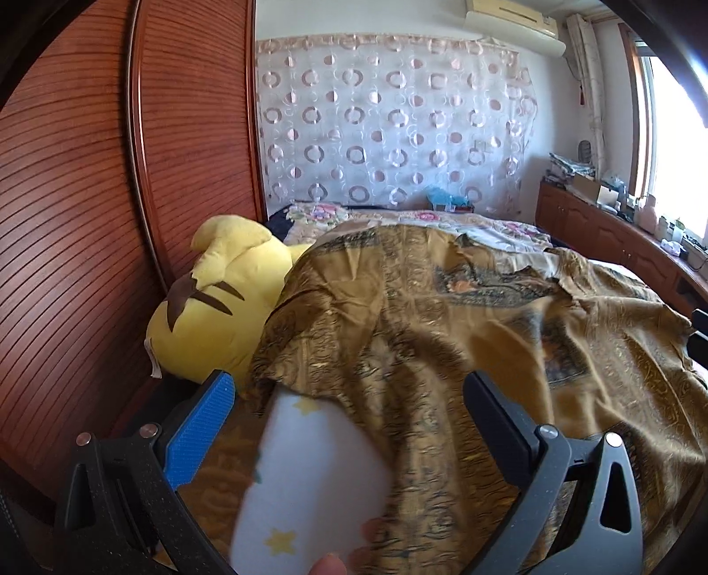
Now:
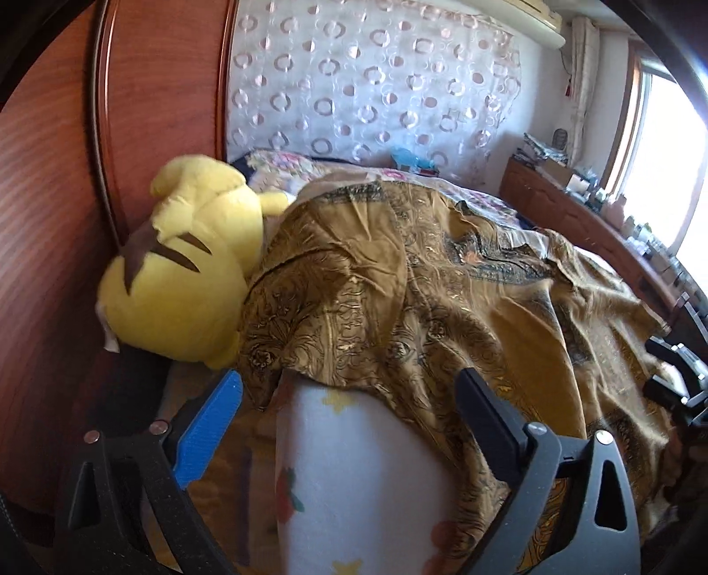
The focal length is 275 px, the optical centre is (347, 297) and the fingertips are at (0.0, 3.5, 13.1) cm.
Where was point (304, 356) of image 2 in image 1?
[281, 369]
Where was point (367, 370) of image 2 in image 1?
[333, 383]
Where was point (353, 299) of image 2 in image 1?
[327, 327]
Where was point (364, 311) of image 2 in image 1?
[338, 336]
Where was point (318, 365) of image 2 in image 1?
[293, 377]
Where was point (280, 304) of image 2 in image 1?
[277, 334]
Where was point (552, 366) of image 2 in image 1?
[525, 383]
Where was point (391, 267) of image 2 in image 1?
[367, 300]
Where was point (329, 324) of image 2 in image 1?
[304, 346]
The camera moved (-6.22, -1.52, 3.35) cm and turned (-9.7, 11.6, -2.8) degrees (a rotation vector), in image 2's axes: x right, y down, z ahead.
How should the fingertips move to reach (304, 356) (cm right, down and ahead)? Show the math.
In image 1: (281, 369)
Lens distortion: small
With the camera's turn undone = (281, 369) rotated by (9.7, -11.6, 2.8) degrees = (219, 319)
Disparity in x = 219 - 304 = -85 px
Pixels from centre = 219 - 347 = -128 px
Depth = (focal length * move right - pixels from centre * move ahead) / disparity = (275 * (-6.22) - (-128) * 3.35) / (-85) = (-1710.5 - (-428.8)) / (-85) = -1281.7 / (-85) = 15.1 cm
Right of the camera = (x - centre x) * depth / focal length = (304 - 347) * 15.1 / 275 = -2.4 cm
Down from the camera = (y - centre y) * depth / focal length = (356 - 297) * 15.1 / 275 = 3.2 cm
From the fingertips = (right, down, depth) - fingertips = (-2.4, 3.2, 15.1) - (0.0, 3.5, 13.1) = (-2.4, -0.3, 2.0) cm
Is that point where the fingertips would close? no
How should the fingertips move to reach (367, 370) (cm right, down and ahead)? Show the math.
In image 1: (333, 383)
Lens distortion: small
With the camera's turn undone = (333, 383) rotated by (9.7, -11.6, 2.8) degrees = (274, 334)
Disparity in x = 274 - 367 = -93 px
Pixels from centre = 274 - 347 = -73 px
Depth = (focal length * move right - pixels from centre * move ahead) / disparity = (275 * (-6.22) - (-73) * 3.35) / (-93) = (-1710.5 - (-244.55)) / (-93) = -1465.95 / (-93) = 15.8 cm
Right of the camera = (x - centre x) * depth / focal length = (367 - 347) * 15.8 / 275 = 1.1 cm
Down from the camera = (y - centre y) * depth / focal length = (370 - 297) * 15.8 / 275 = 4.2 cm
From the fingertips = (right, down, depth) - fingertips = (1.1, 4.2, 15.8) - (0.0, 3.5, 13.1) = (1.1, 0.7, 2.7) cm
Is that point where the fingertips would close? no
